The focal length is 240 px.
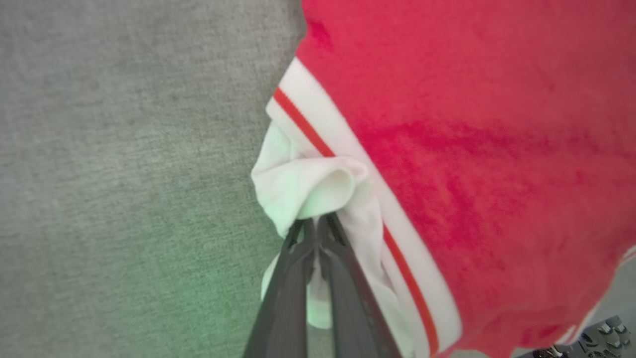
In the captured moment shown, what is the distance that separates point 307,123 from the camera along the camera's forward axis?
0.311 ft

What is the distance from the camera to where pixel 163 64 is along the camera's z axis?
0.092 meters

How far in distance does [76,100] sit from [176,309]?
9.4 centimetres

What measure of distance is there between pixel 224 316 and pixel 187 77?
103mm

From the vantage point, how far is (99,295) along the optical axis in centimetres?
10.0

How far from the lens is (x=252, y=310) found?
4.36 inches

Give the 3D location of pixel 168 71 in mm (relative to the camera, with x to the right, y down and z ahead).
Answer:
(-56, -39, 92)

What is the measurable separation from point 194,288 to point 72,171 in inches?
2.66

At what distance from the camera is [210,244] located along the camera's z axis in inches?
4.06

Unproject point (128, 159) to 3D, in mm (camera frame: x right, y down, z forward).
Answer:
(-73, -5, 95)

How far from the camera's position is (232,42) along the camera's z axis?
93 millimetres

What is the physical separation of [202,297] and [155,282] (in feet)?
0.068

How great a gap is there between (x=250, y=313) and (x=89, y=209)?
80mm

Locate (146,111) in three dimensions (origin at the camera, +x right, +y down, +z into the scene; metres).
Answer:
(-0.065, -0.024, 0.093)

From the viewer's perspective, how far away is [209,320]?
0.356 ft

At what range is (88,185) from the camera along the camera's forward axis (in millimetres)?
94

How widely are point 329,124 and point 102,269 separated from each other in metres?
0.112

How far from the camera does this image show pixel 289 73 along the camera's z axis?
0.095m
